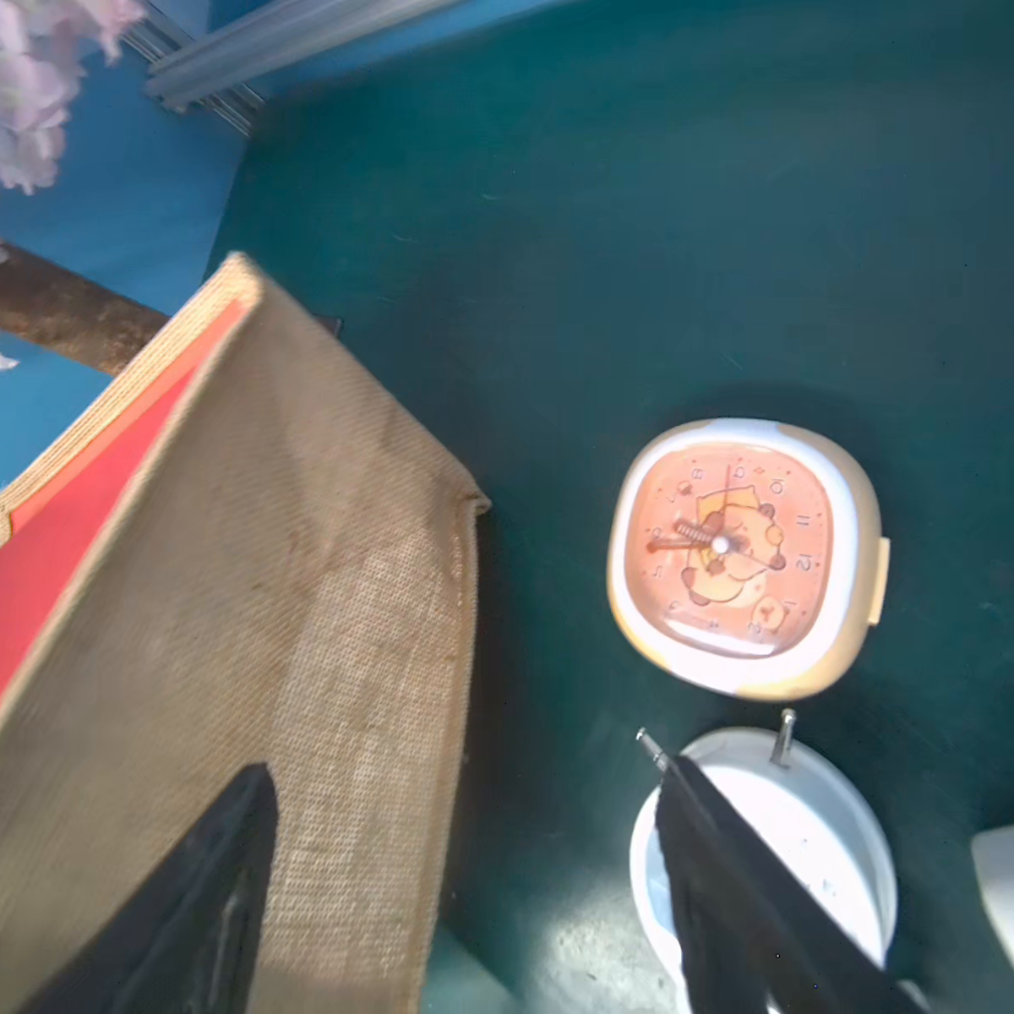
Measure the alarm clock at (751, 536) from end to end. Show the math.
Actual span ≈ 9.8 cm
Opposite edges: (729, 693), (768, 421)
Span in the image = sqrt((768 - 729)^2 + (693 - 421)^2) = 275 px
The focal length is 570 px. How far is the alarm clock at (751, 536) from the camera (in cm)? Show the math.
Depth = focal length * actual span / span in the image = 570 * 9.8 / 275 = 20.3 cm
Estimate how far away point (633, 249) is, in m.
0.32
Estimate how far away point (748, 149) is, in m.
0.29
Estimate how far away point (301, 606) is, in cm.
22.5
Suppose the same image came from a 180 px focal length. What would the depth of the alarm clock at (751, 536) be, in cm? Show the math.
Depth = focal length * actual span / span in the image = 180 * 9.8 / 275 = 6.4 cm
